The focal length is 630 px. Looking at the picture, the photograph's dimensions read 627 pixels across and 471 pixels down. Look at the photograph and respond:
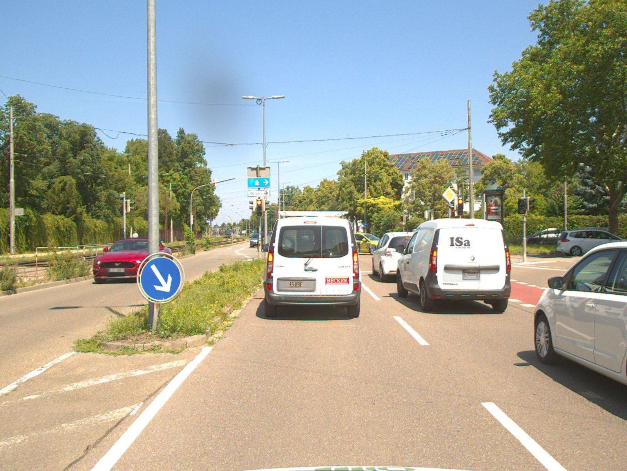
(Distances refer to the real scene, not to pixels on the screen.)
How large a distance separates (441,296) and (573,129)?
42.8 m

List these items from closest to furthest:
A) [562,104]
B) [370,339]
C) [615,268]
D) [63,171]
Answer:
[615,268] → [370,339] → [562,104] → [63,171]

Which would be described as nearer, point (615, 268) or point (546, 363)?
point (615, 268)

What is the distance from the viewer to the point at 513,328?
10.3 metres

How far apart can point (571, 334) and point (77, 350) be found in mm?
6140

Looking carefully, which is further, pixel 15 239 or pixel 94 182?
pixel 94 182

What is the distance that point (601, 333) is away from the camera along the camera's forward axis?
20.1 ft

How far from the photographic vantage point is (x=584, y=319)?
6451 mm

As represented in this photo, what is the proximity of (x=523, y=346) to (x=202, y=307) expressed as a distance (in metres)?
5.46

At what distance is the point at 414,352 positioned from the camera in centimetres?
807

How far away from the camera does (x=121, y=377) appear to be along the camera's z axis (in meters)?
6.77

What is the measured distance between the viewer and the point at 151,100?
928 cm

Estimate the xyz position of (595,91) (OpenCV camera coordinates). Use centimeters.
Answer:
(1802, -878, 3995)

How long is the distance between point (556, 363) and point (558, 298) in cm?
76

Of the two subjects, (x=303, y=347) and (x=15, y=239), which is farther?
(x=15, y=239)

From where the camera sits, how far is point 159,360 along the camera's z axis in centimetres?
770

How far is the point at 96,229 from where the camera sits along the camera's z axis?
226ft

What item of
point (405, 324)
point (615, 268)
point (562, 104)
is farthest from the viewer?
point (562, 104)

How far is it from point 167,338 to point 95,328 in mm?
2311

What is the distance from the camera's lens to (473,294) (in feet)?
39.4

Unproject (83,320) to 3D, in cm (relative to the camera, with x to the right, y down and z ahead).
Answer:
(-412, 146, 1148)

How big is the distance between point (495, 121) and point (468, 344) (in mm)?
41829

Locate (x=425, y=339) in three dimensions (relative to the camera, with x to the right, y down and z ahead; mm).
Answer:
(1623, 1433, 9114)
